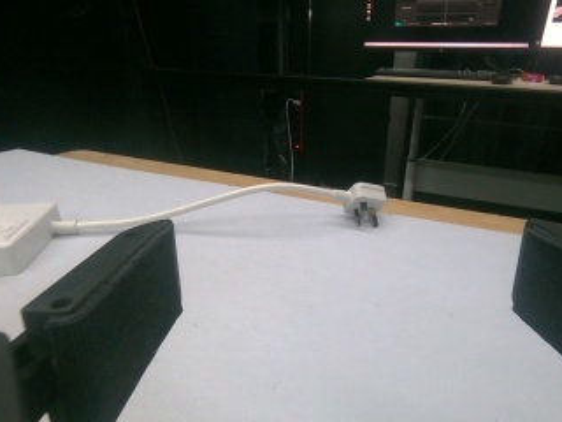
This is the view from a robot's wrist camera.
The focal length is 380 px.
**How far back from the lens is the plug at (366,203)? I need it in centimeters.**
about 36 centimeters

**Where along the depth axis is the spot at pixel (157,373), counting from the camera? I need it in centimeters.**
about 20 centimeters

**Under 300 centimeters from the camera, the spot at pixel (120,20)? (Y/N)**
Y

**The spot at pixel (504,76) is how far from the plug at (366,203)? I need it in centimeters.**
about 110 centimeters

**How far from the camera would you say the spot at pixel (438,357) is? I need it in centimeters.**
about 21 centimeters

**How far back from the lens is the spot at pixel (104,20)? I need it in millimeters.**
about 1496 millimeters

